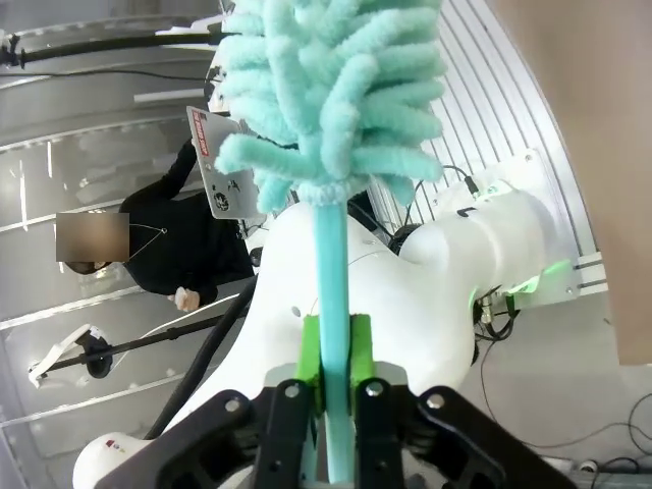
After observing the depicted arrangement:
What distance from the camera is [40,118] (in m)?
2.163

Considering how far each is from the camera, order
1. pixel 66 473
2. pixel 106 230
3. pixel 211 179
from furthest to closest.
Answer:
pixel 66 473
pixel 106 230
pixel 211 179

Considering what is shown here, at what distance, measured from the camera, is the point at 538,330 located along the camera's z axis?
125.6cm

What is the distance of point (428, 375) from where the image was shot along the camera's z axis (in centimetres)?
32.0

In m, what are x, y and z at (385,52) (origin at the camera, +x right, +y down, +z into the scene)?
(0.018, -0.058, 0.095)

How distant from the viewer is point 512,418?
1.391 m

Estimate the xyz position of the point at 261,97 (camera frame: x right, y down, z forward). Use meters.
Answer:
(-0.020, -0.048, 0.105)

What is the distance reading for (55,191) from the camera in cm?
222.0

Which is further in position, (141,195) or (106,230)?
(141,195)

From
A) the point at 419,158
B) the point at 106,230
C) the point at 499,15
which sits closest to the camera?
the point at 419,158

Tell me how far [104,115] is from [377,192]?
8.830ft

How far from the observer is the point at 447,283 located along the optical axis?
355 mm

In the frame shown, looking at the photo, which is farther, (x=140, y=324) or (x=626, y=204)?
(x=140, y=324)

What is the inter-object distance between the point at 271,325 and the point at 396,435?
26.3 cm

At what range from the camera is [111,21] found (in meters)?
2.564

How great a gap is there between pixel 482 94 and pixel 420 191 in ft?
0.780

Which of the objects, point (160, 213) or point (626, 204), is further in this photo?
point (160, 213)

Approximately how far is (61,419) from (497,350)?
8.485 ft

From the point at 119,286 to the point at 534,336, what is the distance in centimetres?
250.1

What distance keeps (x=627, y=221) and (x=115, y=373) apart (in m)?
2.575

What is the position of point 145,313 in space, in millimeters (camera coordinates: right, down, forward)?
(-1226, 414, 2277)

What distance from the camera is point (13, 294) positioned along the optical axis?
191.0cm

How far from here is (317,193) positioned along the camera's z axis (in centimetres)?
10.3
